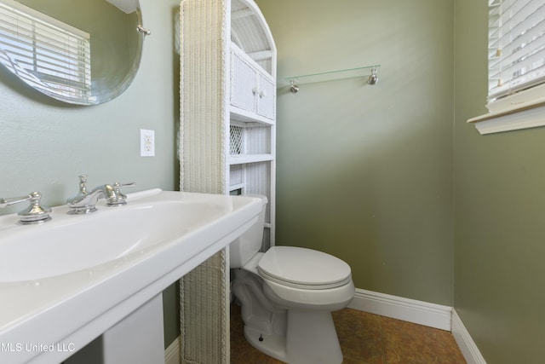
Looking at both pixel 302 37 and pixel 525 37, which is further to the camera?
pixel 302 37

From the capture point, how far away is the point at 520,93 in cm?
82

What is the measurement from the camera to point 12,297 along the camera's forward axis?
275 millimetres

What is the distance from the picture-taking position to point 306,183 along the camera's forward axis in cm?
165

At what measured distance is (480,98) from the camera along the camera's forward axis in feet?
3.50

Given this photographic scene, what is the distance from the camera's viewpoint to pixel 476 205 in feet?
3.70

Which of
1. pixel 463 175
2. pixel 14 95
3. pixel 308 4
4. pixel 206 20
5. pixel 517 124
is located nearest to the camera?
pixel 14 95

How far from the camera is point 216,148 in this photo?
105 cm

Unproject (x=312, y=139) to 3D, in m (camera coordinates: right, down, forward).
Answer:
(0.26, -0.27, 1.62)

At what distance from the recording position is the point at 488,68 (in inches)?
39.5

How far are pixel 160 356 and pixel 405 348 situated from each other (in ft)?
3.99

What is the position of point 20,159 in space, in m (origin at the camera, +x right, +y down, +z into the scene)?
(-0.65, -0.06, 0.65)

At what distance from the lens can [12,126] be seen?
2.06 feet

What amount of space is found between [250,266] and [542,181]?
1.17 meters

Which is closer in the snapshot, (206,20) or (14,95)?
(14,95)

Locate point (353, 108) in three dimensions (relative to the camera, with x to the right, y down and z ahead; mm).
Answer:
(490, -441, 1517)

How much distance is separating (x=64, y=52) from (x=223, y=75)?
498mm

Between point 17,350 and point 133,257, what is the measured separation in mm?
150

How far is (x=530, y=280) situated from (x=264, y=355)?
3.64 ft

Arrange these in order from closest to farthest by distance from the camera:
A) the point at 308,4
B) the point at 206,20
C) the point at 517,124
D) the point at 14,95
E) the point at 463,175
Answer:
the point at 14,95 < the point at 517,124 < the point at 206,20 < the point at 463,175 < the point at 308,4

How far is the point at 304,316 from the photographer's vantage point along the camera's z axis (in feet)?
3.92

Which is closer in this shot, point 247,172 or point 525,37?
point 525,37

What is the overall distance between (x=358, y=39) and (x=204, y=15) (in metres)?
0.93
